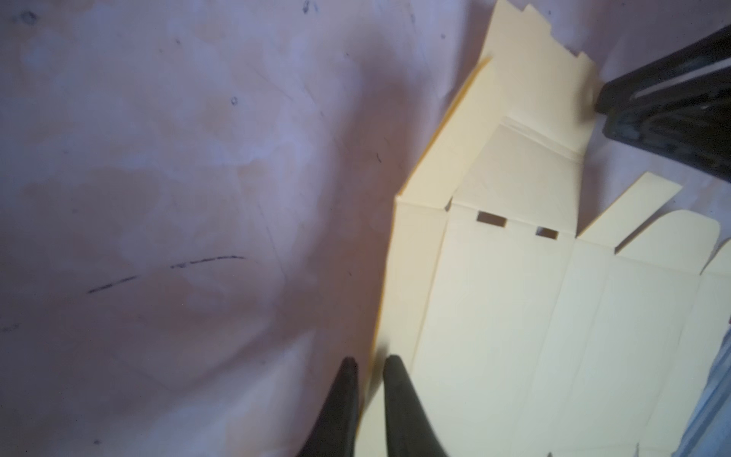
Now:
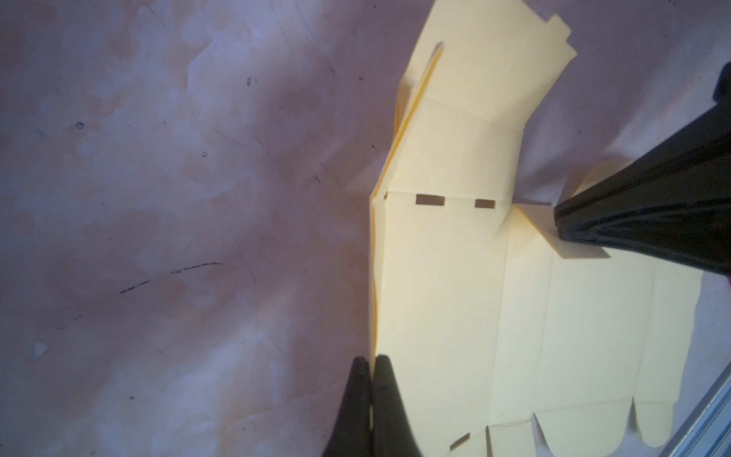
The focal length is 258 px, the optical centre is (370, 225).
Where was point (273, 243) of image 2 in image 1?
[315, 234]
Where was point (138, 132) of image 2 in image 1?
[134, 49]
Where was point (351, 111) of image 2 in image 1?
[428, 75]
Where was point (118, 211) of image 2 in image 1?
[91, 169]
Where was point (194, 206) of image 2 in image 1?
[213, 173]
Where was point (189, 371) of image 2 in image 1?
[187, 401]
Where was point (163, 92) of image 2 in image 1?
out of view
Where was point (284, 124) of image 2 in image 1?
[346, 77]
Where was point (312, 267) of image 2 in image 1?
[359, 268]
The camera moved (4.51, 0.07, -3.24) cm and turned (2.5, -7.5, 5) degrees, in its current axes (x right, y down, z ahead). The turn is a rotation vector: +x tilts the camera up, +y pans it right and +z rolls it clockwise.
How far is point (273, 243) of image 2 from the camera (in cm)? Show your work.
Same point in image 1: (315, 234)
Lens distortion: small
Corrected for the turn = (315, 234) rotated by (-2.5, 7.5, -5) degrees = (351, 248)
Parallax in x = 351 - 273 = 78 px
Pixels from centre = 351 - 370 = -19 px
Depth = (focal length × move right - pixels from centre × move ahead) / parallax = (258 × 4.51 - (-19) × (-3.24)) / 78 = (1163.58 - 61.56) / 78 = 1102.02 / 78 = 14.1 cm
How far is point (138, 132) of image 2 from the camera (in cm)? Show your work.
Same point in image 1: (134, 49)
Lens distortion: small, but non-square pixels can throw off triangulation
Depth ≈ 12.2 cm
